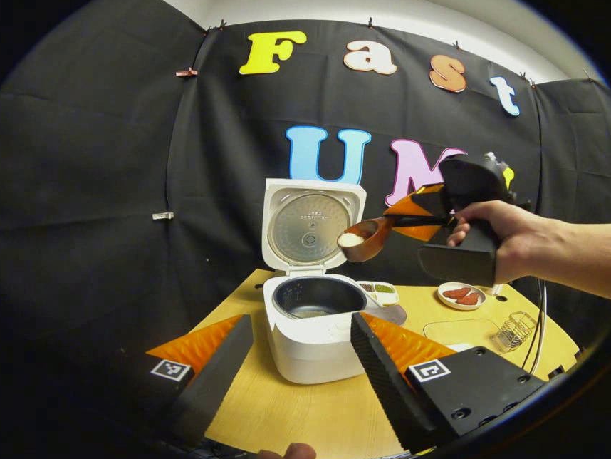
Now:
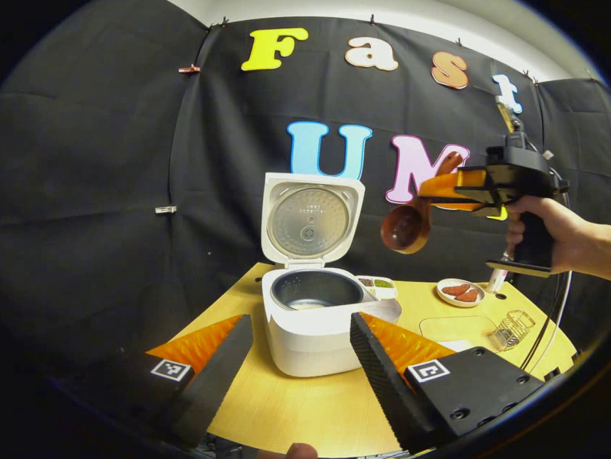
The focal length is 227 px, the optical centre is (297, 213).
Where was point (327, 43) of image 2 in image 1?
[325, 47]
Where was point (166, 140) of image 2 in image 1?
[164, 144]
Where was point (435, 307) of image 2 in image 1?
[437, 311]
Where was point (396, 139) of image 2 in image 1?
[395, 143]
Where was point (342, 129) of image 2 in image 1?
[341, 134]
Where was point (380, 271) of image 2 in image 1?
[381, 276]
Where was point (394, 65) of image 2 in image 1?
[393, 68]
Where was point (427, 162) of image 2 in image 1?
[426, 166]
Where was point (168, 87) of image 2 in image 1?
[165, 91]
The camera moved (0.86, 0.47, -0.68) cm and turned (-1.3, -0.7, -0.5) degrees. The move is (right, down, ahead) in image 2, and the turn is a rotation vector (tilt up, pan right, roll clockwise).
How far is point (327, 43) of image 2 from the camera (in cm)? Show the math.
In image 1: (325, 47)
Lens distortion: too large to triangulate
Depth ≈ 76.7 cm
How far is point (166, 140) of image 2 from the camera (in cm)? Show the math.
In image 1: (164, 144)
Lens distortion: too large to triangulate
Depth ≈ 81.3 cm
